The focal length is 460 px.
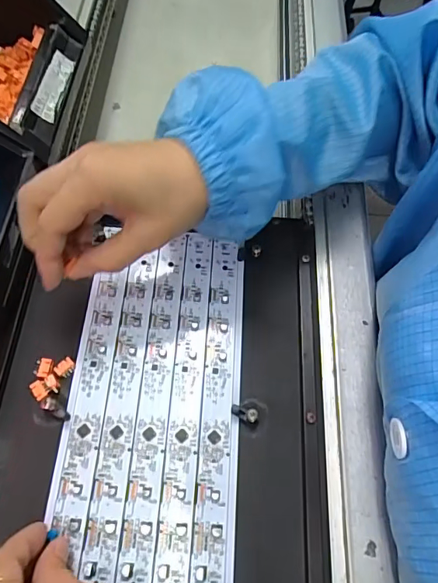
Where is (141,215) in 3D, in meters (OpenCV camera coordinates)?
(-0.045, -0.044, 0.267)

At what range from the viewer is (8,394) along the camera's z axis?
0.332 m

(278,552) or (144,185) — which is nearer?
(144,185)

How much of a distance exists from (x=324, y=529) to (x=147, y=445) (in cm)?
12.7

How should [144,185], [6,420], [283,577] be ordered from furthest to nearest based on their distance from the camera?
[6,420]
[283,577]
[144,185]

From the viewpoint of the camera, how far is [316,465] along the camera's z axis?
320 millimetres

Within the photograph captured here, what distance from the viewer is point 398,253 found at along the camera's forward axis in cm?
35.8

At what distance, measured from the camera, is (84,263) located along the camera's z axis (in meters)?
0.290

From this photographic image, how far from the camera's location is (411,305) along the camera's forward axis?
25.4 cm

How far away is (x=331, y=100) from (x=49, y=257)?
206 mm

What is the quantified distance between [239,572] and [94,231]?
0.233 meters

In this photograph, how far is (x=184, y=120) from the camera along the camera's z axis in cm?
29.1

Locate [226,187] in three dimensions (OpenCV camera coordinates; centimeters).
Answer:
(0.4, -6.2, 26.9)

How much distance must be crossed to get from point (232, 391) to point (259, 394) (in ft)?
0.065

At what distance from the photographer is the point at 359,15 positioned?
1221 mm

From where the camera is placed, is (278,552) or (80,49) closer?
(278,552)

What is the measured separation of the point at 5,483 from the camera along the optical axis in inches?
12.38

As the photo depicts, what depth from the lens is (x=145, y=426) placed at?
0.332m

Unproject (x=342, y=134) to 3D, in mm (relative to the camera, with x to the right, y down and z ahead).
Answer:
(85, -108, 307)

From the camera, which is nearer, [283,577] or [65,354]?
[283,577]

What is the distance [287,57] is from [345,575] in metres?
0.858

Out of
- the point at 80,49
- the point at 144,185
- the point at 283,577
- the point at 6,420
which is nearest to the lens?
the point at 144,185

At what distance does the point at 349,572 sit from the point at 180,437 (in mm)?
133
